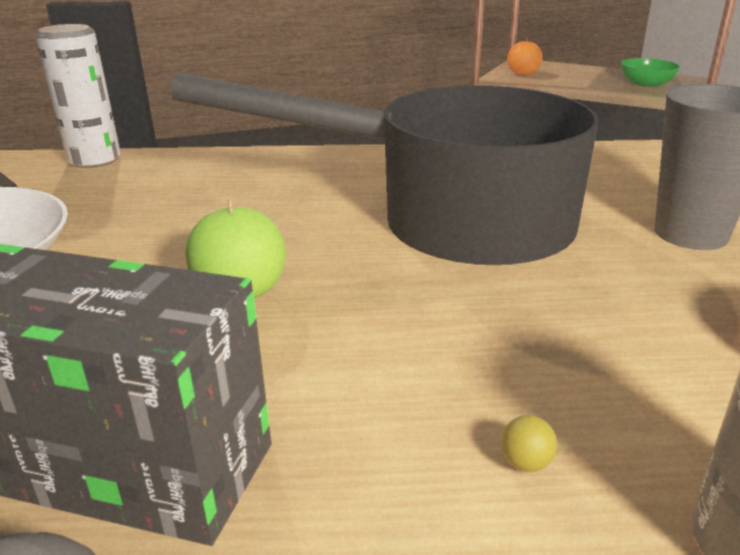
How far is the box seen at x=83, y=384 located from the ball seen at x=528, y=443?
Roughly 197mm in a straight line.

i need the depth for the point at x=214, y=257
I'd say 435mm.

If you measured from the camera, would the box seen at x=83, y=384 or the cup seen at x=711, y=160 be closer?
Closer: the box

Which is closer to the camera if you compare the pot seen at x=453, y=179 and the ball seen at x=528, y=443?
I'd say the ball.

